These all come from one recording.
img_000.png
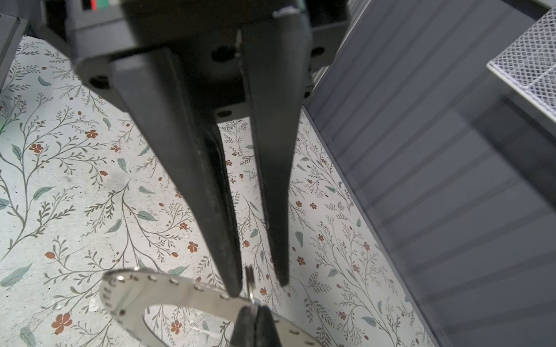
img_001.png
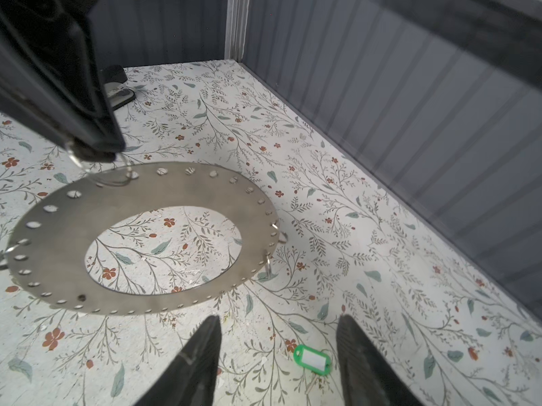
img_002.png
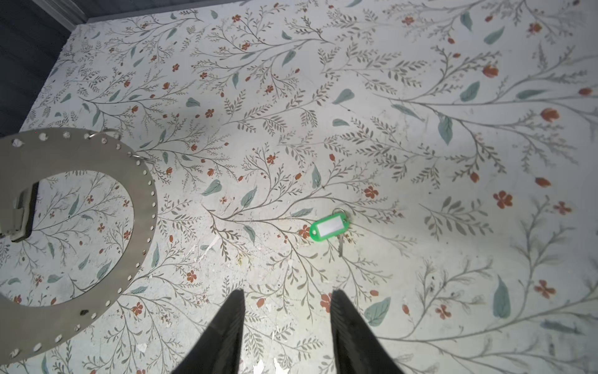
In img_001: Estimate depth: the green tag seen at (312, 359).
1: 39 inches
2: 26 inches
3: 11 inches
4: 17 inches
3
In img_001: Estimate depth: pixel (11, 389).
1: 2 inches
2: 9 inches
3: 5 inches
2
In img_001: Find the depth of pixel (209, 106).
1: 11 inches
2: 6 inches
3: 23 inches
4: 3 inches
3
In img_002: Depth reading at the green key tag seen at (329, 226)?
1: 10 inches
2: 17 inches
1
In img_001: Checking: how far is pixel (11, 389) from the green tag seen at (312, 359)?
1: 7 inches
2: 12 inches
2
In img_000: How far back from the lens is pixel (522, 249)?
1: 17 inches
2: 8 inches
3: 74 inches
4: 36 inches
1
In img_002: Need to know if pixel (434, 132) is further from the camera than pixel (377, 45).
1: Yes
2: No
2
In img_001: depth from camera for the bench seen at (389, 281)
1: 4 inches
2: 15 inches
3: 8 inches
2
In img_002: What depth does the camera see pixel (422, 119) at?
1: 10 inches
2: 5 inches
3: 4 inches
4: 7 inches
1
